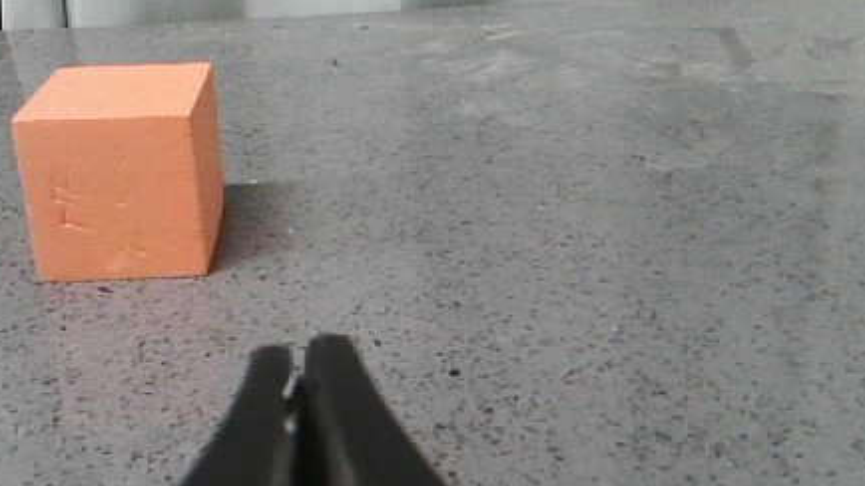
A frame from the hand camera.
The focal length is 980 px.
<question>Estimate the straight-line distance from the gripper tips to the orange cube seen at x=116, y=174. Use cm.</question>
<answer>22</answer>
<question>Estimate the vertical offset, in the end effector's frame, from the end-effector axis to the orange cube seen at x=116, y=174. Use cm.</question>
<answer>down by 5</answer>
